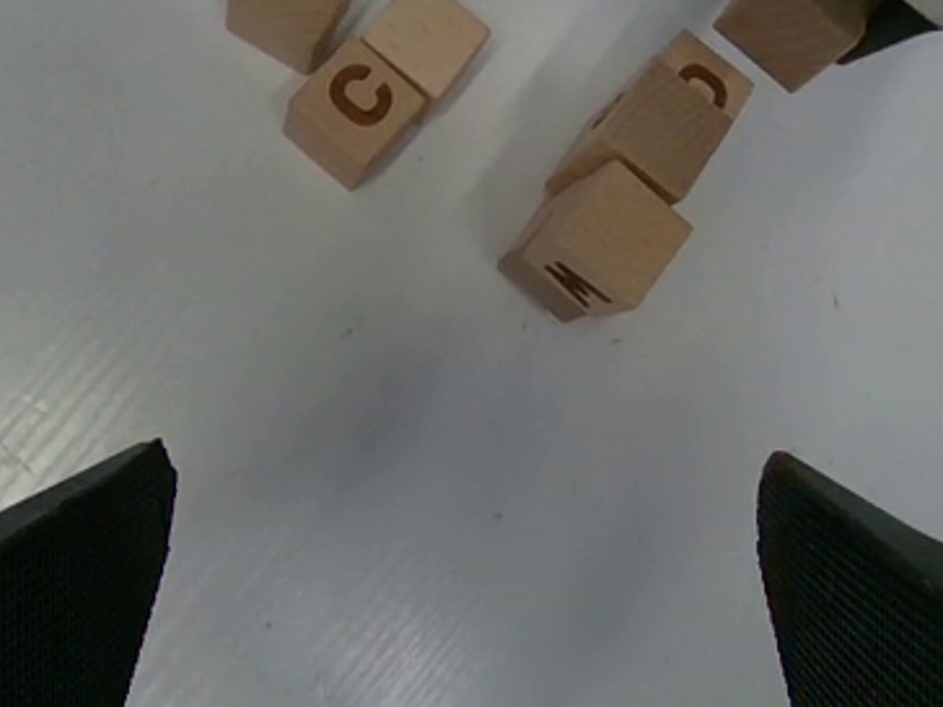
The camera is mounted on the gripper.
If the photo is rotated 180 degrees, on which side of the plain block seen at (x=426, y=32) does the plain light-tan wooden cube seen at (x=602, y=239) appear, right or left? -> left
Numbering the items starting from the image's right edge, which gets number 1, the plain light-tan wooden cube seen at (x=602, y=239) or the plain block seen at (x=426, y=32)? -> the plain light-tan wooden cube
